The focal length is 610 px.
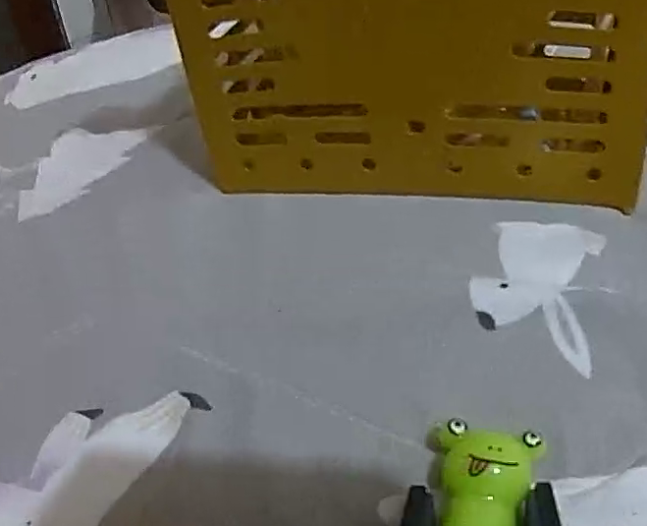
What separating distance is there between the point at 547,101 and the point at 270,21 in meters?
0.087

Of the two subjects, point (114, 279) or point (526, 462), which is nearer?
point (526, 462)

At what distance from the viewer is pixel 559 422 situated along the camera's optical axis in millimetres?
128

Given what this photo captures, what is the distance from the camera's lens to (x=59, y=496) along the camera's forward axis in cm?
14.1

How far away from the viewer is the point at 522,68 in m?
0.163

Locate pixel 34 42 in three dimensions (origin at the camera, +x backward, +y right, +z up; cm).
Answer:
(-139.5, -78.8, 58.4)

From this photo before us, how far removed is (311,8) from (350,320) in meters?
0.092

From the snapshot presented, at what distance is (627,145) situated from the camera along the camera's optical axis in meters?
0.167

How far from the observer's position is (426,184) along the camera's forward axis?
0.655 ft

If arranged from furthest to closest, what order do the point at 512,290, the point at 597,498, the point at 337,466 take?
the point at 512,290, the point at 337,466, the point at 597,498

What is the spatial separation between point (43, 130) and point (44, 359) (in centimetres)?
18.0

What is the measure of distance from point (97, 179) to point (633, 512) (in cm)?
24.0

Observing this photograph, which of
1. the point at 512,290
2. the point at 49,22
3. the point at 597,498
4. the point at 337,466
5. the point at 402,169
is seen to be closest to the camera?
the point at 597,498

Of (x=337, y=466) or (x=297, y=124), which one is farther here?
(x=297, y=124)

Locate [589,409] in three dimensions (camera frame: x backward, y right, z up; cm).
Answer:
(-12.8, 6.1, -3.4)

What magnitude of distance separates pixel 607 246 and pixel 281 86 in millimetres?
114

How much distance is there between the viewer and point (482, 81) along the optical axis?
170 mm

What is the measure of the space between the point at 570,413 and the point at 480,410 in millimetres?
21

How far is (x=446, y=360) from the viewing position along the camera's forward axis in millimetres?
148

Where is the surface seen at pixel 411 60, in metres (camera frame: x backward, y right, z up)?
(-0.172, 0.024, 0.060)

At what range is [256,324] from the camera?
6.74 inches

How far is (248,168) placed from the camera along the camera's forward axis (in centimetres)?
21.8

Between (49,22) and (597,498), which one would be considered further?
(49,22)
